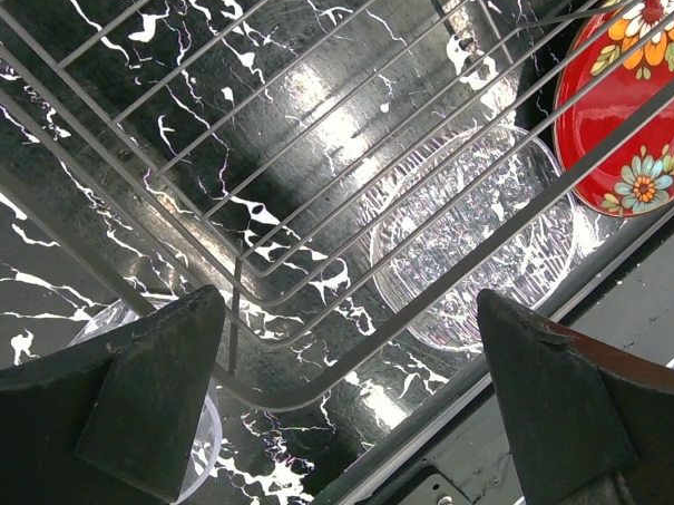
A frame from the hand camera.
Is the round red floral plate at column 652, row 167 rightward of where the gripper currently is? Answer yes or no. Yes.
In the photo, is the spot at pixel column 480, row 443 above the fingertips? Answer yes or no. No.
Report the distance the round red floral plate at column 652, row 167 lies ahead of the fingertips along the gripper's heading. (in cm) 17.2 cm.
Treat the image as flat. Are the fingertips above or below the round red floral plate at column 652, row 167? Below.
